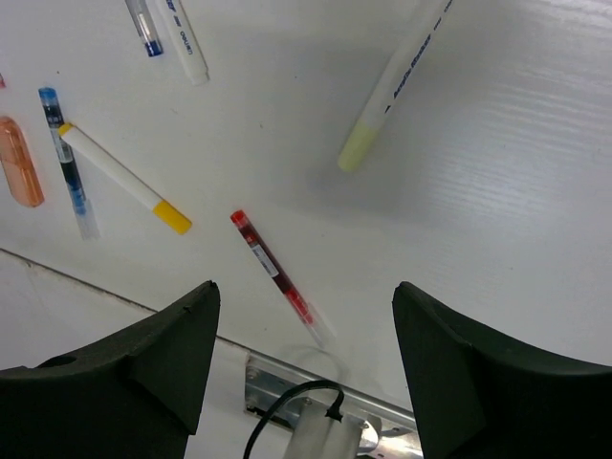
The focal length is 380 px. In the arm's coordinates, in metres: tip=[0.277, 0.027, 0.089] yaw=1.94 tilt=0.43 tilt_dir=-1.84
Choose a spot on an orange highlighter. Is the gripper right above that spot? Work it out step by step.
Orange highlighter: pixel (22, 179)
Where the gripper would land: (366, 177)
Gap right in the image ≈ -0.306 m
Gap up in the image ≈ -0.045 m
Image right, in the arm's axes = (cos(yaw), sin(yaw)) = (cos(1.94), sin(1.94)) = (-0.361, 0.933)
Image up, in the arm's axes = (-sin(yaw), cos(yaw)) = (-0.933, -0.361)
Move = gap right * image right + gap up * image up = -0.306 * (-0.361, 0.933) + (-0.045) * (-0.933, -0.361) = (0.152, -0.269) m
Goal = tip + move = (0.277, 0.027) + (0.152, -0.269) = (0.429, -0.242) m
Distance to move = sqrt(0.152^2 + (-0.269)^2) = 0.309 m
Lined up (within 0.02 m)? 0.309 >= 0.02, so no
